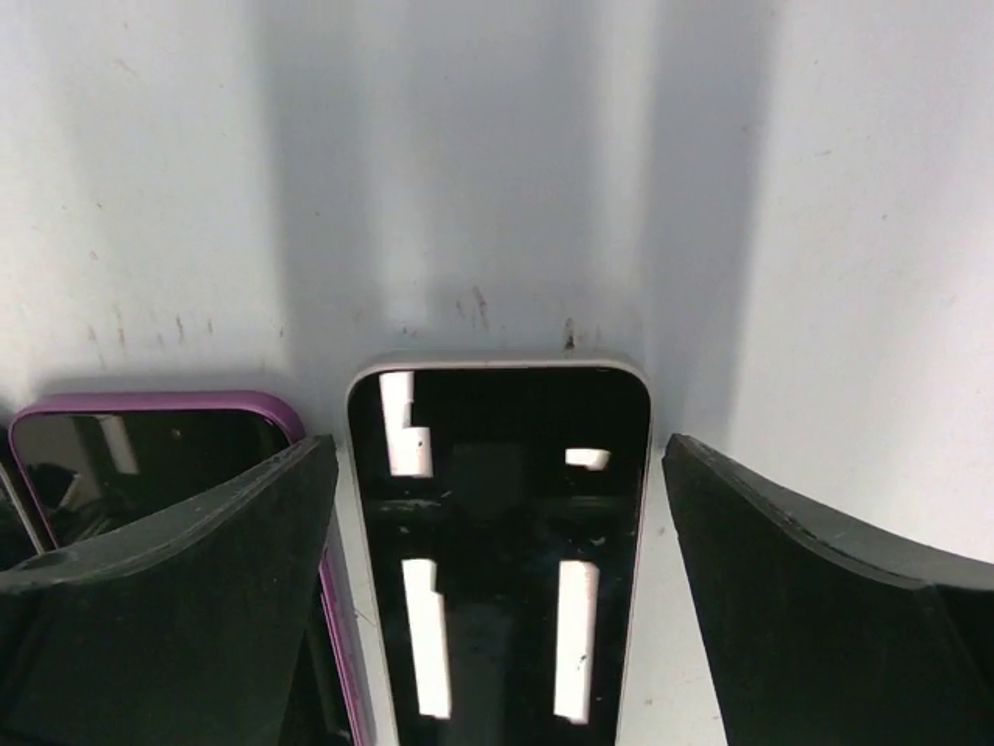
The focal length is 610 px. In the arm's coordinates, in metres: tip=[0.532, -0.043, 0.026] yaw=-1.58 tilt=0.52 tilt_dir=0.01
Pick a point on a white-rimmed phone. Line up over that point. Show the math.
White-rimmed phone: at (497, 544)
Where the gripper would land: (499, 446)
Error right in the picture ≈ 0.000 m
Error up in the picture ≈ -0.026 m
Picture right, in the arm's axes = (cos(yaw), sin(yaw)) = (cos(-1.58), sin(-1.58)) = (-0.009, -1.000)
Picture up, in the arm's axes = (-sin(yaw), cos(yaw)) = (1.000, -0.009)
Move = error right × picture right + error up × picture up = 0.000 × (-0.009, -1.000) + (-0.026) × (1.000, -0.009) = (-0.026, 0.000) m
New position = tip + move = (0.532, -0.043) + (-0.026, 0.000) = (0.506, -0.043) m
Distance to move = √((-0.026)² + 0.000²) = 0.026 m
Lined up already (within 0.02 m)? 0.026 ≥ 0.02, so no
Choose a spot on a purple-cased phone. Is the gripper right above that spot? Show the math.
Purple-cased phone: at (148, 451)
Where the gripper would land: (499, 446)
Error right in the picture ≈ -0.084 m
Error up in the picture ≈ 0.002 m
Picture right, in the arm's axes = (cos(yaw), sin(yaw)) = (cos(-1.58), sin(-1.58)) = (-0.009, -1.000)
Picture up, in the arm's axes = (-sin(yaw), cos(yaw)) = (1.000, -0.009)
Move = error right × picture right + error up × picture up = -0.084 × (-0.009, -1.000) + 0.002 × (1.000, -0.009) = (0.003, 0.084) m
New position = tip + move = (0.532, -0.043) + (0.003, 0.084) = (0.535, 0.041) m
Distance to move = √(0.003² + 0.084²) = 0.084 m
Lined up (within 0.02 m)? 0.084 ≥ 0.02, so no
